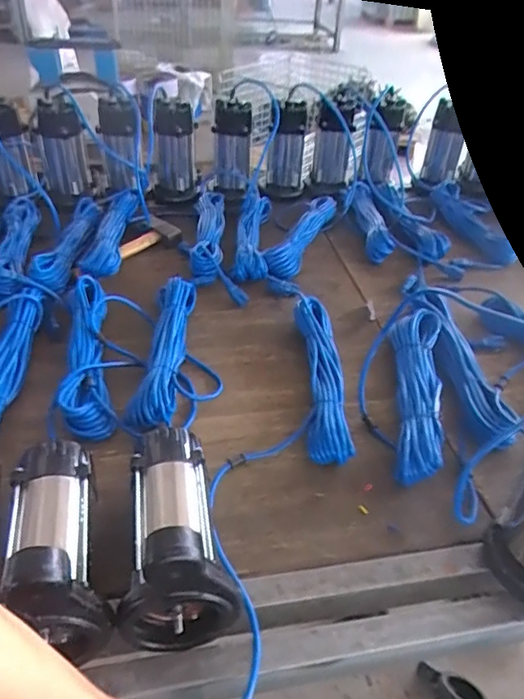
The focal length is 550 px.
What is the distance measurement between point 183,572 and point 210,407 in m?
0.361

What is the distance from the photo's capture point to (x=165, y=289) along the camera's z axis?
102.2 cm

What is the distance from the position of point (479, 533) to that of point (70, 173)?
3.653ft

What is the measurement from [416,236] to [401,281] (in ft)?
0.486

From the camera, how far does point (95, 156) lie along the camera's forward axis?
128.0cm

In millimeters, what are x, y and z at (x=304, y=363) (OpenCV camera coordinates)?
(69, 23, 883)

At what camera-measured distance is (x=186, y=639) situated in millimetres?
572

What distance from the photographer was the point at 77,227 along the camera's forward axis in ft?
3.874

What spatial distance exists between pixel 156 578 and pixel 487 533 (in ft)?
1.331

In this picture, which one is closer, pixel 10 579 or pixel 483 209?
pixel 10 579

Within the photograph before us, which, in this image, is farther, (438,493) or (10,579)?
(438,493)

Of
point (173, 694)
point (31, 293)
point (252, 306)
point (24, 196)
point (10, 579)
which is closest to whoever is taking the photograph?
point (10, 579)

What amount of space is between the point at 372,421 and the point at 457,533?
19.6 centimetres

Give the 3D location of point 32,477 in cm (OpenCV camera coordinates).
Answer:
(-25.9, 14.4, 61.8)

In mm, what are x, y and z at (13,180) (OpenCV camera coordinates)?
(-565, -384, 1244)

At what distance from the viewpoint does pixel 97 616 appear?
522 millimetres

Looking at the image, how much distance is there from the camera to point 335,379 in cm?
84.9

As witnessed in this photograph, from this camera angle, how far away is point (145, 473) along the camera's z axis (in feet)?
2.116

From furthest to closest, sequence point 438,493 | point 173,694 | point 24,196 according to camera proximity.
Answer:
point 24,196 → point 438,493 → point 173,694

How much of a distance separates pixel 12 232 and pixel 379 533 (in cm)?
98.1

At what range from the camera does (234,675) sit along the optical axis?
22.10 inches

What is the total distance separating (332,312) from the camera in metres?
1.034

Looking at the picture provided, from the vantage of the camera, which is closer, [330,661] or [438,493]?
[330,661]
